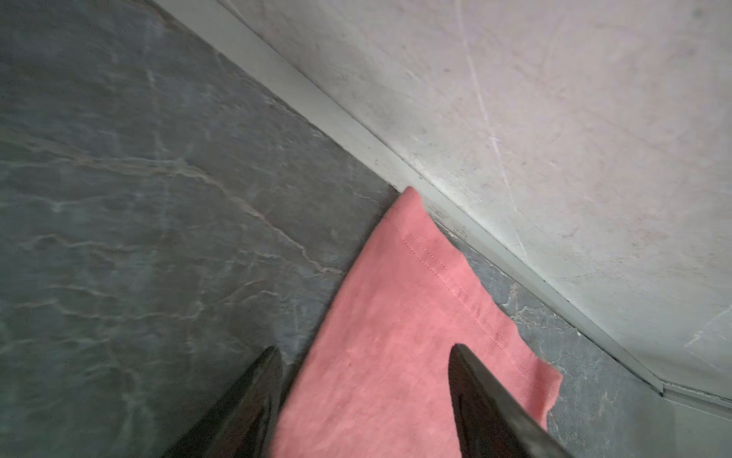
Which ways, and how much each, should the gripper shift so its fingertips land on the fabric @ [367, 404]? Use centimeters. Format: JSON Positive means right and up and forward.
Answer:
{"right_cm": 0.2, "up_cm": -3.7, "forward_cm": 0.8}
